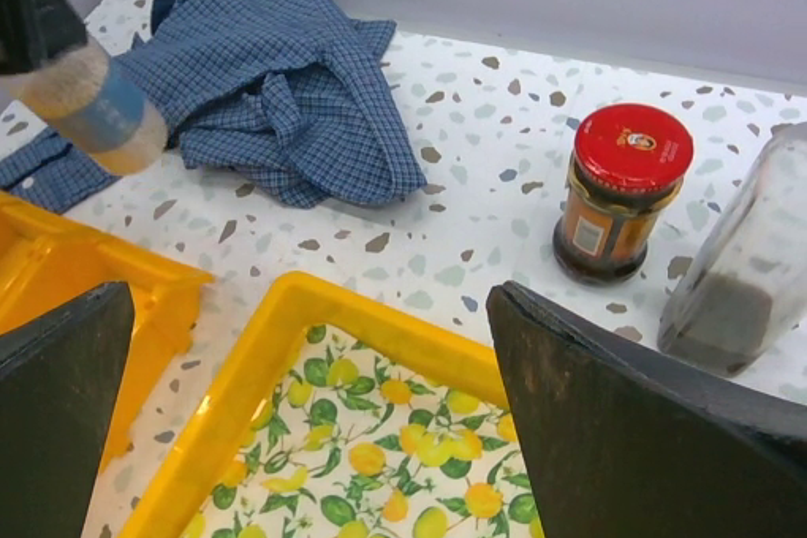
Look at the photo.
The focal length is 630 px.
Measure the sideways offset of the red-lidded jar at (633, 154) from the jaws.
My estimate is 0.190 m to the right.
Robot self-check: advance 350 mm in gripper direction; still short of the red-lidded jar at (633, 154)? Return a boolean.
False
